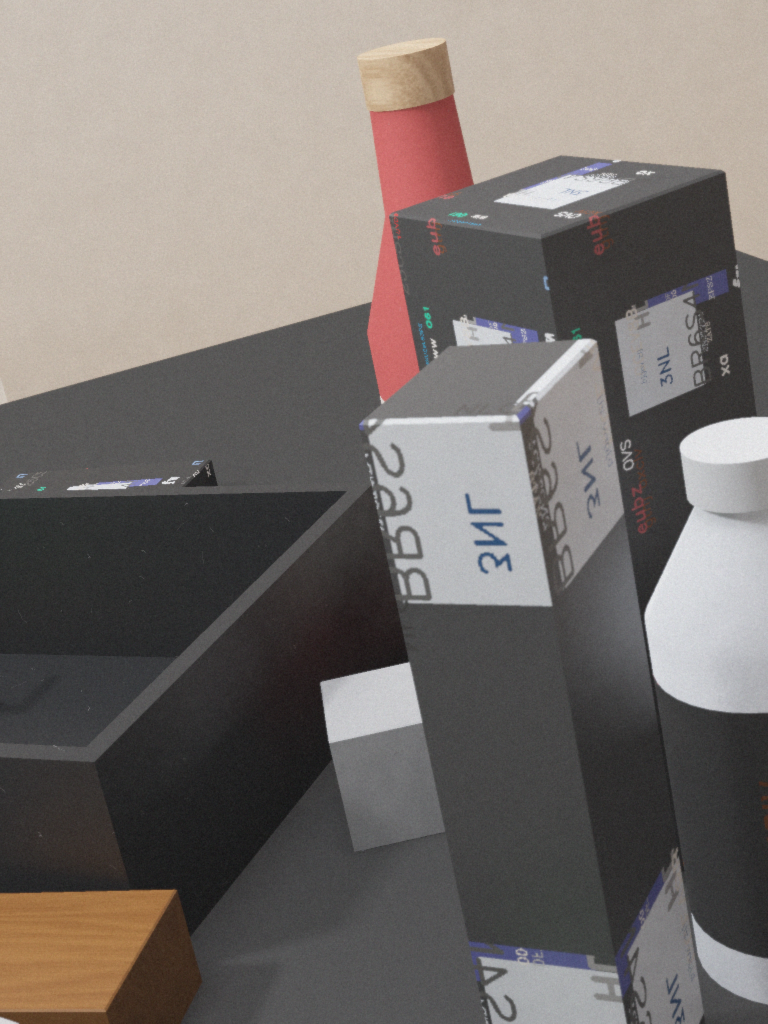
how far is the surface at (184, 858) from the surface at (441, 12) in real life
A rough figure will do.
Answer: roughly 3.48 m
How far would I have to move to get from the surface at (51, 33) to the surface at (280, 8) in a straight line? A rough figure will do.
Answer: roughly 0.47 m
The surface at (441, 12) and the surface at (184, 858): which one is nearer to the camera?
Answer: the surface at (184, 858)
